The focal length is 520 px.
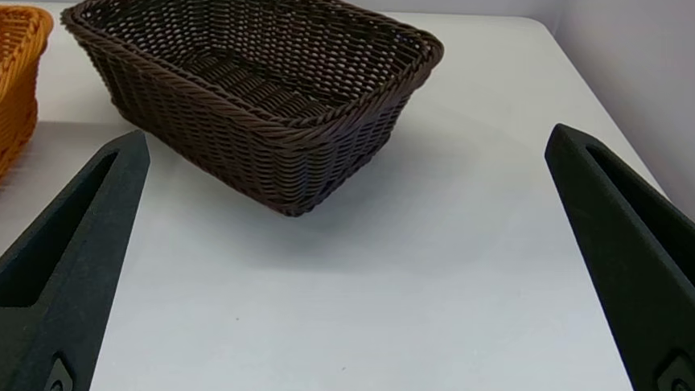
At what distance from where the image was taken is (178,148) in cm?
43.3

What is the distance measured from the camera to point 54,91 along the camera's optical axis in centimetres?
50.7

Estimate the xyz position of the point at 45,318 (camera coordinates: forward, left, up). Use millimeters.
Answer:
(72, 44, -18)

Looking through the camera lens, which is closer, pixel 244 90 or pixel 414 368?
pixel 414 368

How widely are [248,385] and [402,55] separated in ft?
0.93

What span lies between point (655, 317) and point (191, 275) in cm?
30.1

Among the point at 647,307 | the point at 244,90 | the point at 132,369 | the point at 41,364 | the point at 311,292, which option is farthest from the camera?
the point at 244,90

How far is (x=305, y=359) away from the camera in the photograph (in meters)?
0.31

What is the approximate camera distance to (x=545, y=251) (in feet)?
1.26

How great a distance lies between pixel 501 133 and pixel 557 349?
0.22m

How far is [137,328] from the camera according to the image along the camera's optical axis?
312mm

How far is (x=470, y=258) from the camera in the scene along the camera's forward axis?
1.227ft

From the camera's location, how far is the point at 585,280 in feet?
1.20

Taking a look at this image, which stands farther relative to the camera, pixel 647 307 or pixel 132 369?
pixel 132 369

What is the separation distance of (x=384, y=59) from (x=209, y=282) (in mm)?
239

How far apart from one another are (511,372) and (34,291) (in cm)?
28.3

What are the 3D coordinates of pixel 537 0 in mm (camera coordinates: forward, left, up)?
(685, -245, 254)

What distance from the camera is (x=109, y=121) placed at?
473 mm

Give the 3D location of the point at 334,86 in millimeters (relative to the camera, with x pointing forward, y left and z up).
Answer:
(483, 14, 102)

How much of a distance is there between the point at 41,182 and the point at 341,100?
0.27 m

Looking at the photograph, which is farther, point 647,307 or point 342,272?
point 342,272

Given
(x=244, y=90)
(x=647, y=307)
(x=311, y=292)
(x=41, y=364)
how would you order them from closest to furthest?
(x=41, y=364)
(x=647, y=307)
(x=311, y=292)
(x=244, y=90)

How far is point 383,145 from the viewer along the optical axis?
0.44 metres
